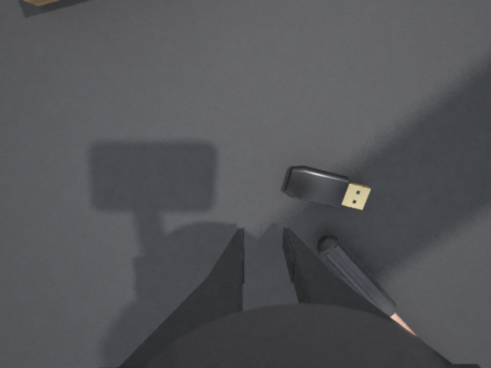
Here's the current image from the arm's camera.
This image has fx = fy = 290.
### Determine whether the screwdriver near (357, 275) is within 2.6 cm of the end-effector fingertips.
nope

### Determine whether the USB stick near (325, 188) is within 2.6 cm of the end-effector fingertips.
nope

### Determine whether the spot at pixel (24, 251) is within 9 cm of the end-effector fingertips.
nope

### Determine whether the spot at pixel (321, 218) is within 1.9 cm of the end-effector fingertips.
nope

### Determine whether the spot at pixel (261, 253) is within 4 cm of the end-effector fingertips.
yep

